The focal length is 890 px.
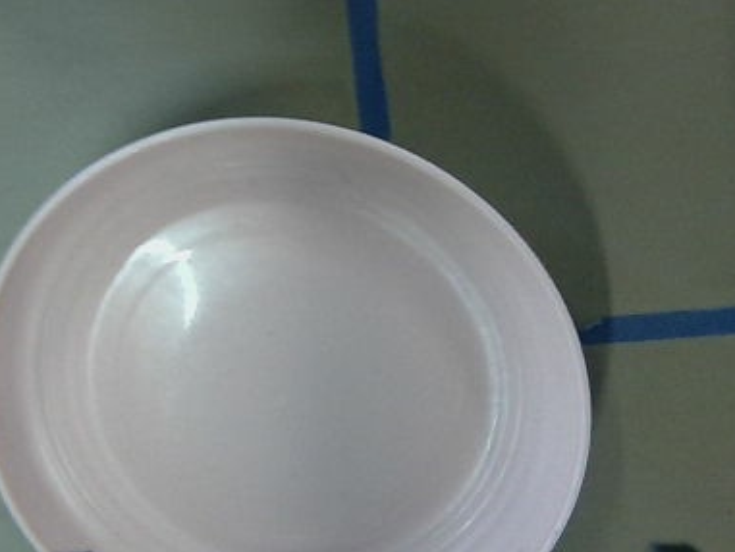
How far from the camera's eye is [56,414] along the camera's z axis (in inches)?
12.29

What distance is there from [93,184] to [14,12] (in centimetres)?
7.1

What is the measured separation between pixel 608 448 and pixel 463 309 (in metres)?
0.078

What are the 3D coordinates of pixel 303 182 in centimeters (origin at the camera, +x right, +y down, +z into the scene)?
(-2.1, -3.1, 29.0)

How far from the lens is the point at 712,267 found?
1.030 ft

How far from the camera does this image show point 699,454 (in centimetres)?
33.2

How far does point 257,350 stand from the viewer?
31.5 centimetres

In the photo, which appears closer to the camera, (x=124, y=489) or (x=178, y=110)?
(x=178, y=110)

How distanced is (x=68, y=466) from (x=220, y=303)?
82mm

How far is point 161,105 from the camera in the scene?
299 millimetres

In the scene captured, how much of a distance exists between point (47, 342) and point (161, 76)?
10.0 centimetres

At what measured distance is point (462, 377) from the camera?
1.036ft

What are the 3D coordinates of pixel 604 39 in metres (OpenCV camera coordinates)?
(0.076, -0.076, 0.294)

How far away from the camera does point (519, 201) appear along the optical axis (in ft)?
1.009

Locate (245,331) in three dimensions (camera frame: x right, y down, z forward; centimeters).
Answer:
(-4.3, 1.9, 31.3)

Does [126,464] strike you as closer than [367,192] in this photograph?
No

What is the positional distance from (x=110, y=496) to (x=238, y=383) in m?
0.065

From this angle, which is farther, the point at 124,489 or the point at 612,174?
the point at 124,489

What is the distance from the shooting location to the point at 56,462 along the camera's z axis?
31.5 cm

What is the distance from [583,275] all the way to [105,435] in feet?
0.588

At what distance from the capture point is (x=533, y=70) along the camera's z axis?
296 mm
